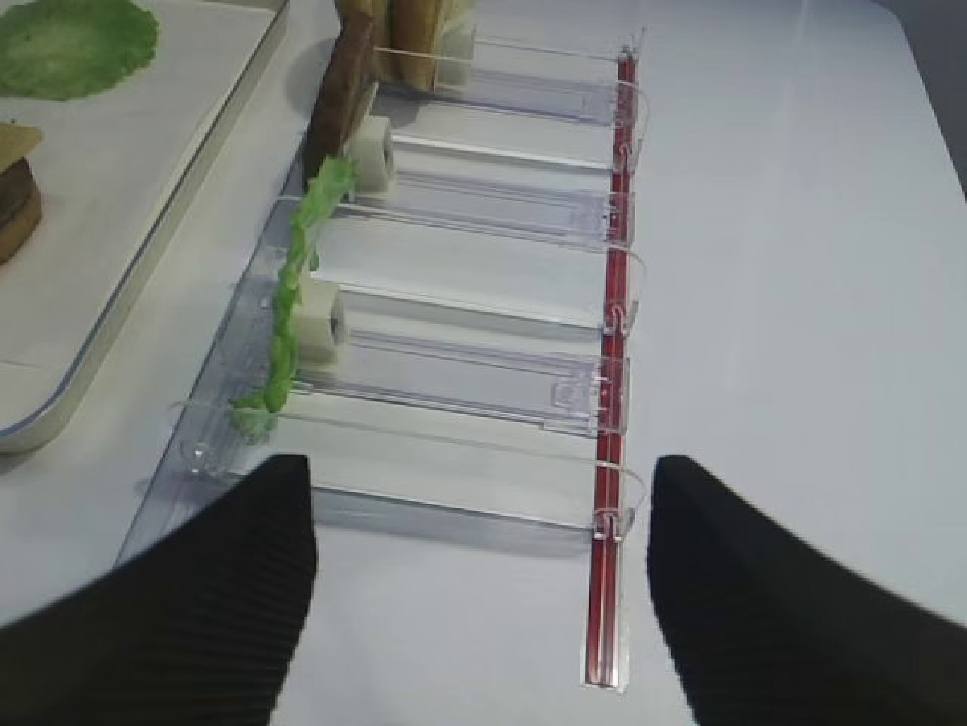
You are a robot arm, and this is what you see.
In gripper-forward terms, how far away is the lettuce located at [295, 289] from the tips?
Roughly 12.4 centimeters.
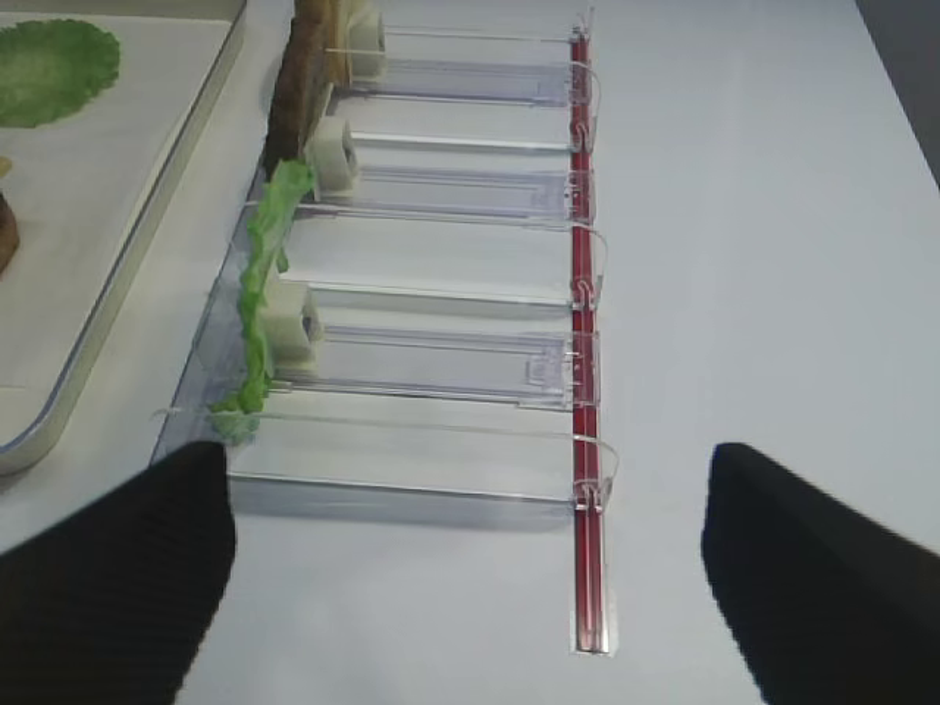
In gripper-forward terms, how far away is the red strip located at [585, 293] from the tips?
Roughly 23.9 centimeters.
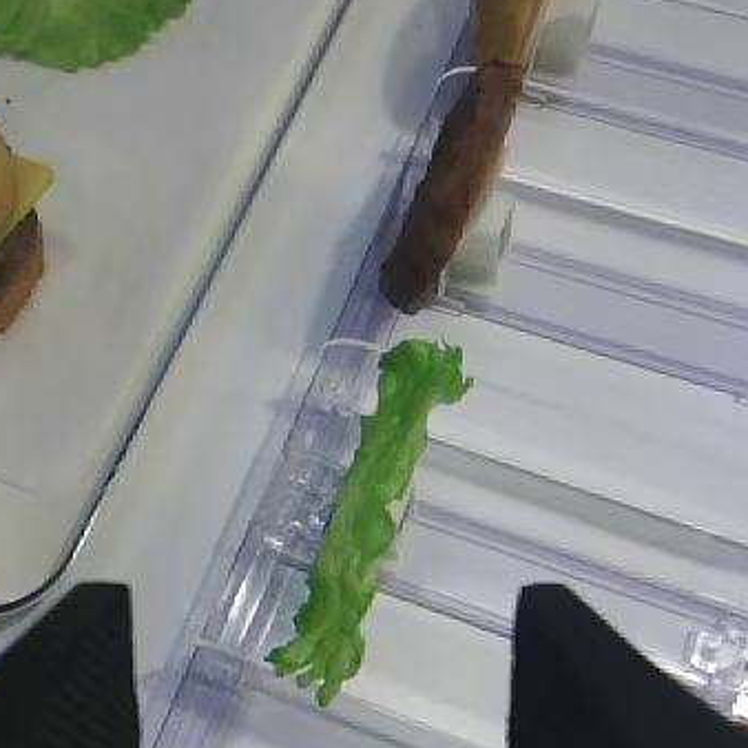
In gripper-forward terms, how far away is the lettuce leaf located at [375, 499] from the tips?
Roughly 14.8 centimeters.
